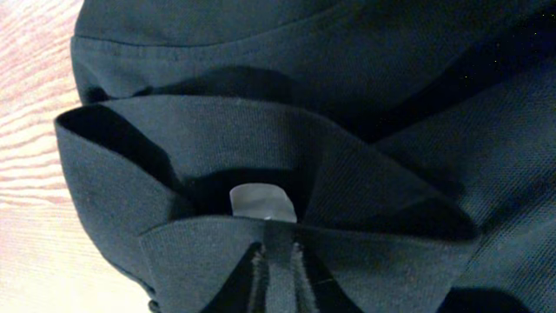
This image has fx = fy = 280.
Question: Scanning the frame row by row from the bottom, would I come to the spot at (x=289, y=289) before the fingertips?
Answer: yes

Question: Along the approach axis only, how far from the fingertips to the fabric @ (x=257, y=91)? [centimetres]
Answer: 5.2 centimetres

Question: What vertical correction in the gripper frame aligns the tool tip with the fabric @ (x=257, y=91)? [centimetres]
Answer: 4.3 centimetres up

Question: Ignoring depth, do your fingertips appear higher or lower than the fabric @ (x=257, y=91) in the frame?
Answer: lower

